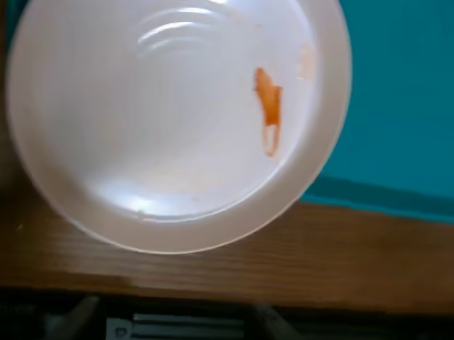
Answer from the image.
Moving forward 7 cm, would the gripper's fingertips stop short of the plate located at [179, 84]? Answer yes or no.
yes
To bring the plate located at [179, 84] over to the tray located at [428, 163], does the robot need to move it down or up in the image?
down
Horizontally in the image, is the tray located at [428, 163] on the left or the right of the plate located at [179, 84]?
right
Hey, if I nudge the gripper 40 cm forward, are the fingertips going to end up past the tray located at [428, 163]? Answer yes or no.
yes
